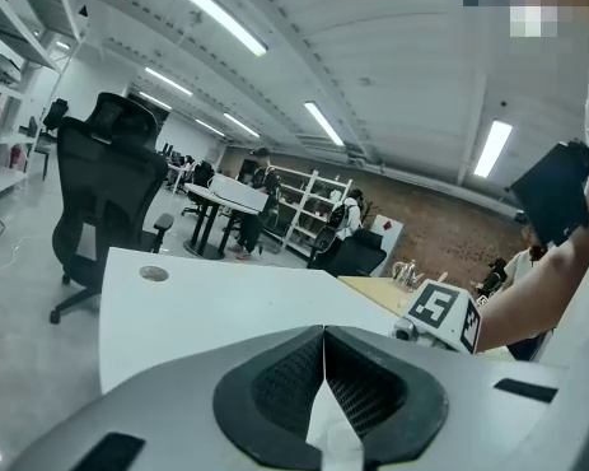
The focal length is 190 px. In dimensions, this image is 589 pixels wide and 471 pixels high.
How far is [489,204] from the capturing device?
2386 millimetres

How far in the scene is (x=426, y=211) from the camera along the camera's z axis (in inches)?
126.56

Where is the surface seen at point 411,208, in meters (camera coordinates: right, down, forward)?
(2.332, -0.557, 3.399)

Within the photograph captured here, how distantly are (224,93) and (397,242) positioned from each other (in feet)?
15.91

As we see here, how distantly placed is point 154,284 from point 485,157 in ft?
9.75

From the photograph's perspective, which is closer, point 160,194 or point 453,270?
point 453,270

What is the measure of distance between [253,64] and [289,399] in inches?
147.27

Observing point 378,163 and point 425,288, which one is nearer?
point 425,288

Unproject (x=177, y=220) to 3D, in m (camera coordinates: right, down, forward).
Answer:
(-2.023, -0.248, 3.114)

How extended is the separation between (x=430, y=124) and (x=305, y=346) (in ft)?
10.29

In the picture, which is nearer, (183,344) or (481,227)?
(183,344)

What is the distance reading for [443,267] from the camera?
287.3cm

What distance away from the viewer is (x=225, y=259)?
2508mm

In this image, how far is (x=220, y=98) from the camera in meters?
4.02

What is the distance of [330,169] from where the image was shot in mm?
4557

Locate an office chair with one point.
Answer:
(107, 185)

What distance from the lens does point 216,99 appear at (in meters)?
4.16

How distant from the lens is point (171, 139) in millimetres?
4886
